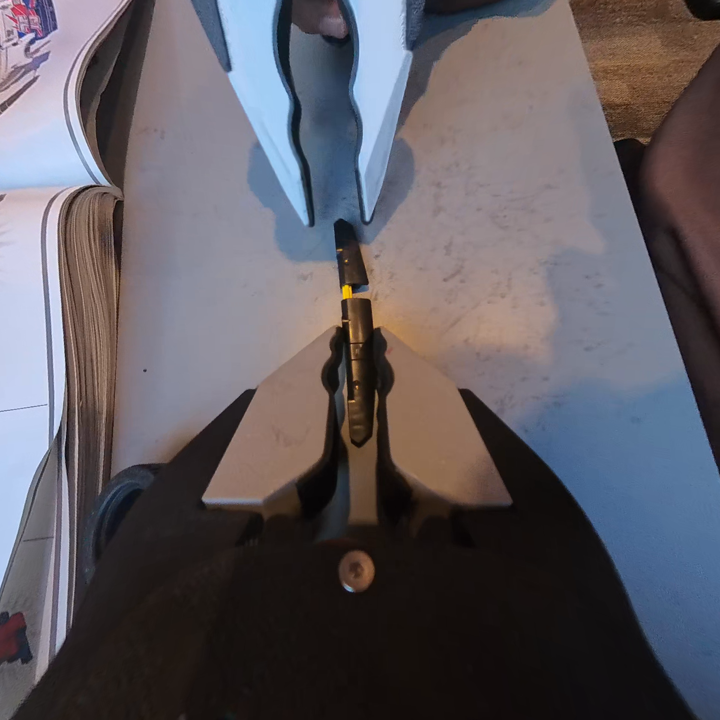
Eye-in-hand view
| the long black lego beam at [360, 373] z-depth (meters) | 0.143 |
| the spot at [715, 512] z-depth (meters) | 0.132 |
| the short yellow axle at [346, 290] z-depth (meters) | 0.154 |
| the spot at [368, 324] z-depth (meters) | 0.150 |
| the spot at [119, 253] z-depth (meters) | 0.168 |
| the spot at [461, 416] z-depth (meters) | 0.086 |
